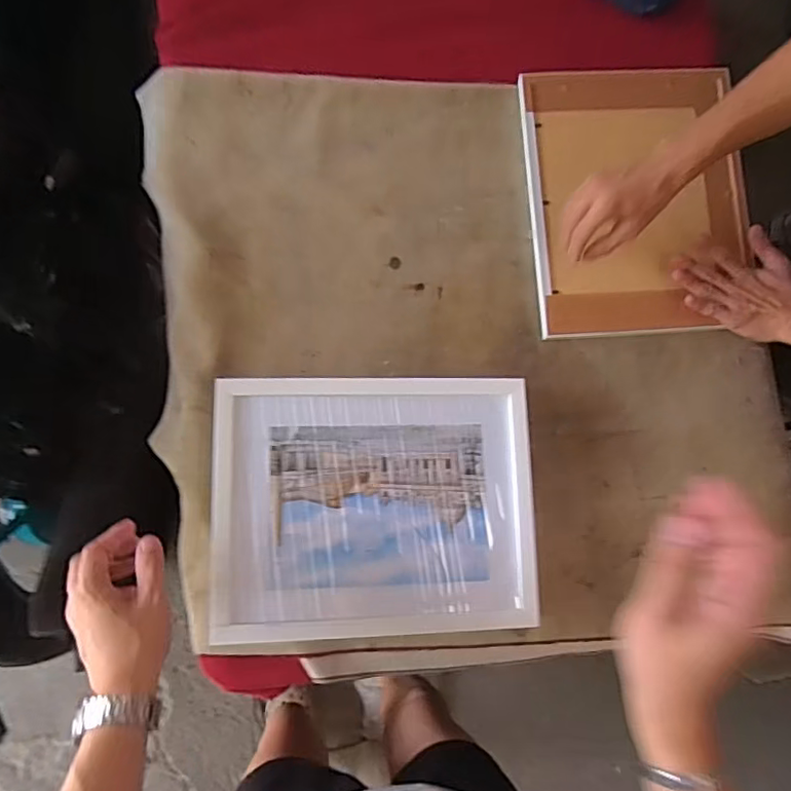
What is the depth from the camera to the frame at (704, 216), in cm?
70.8
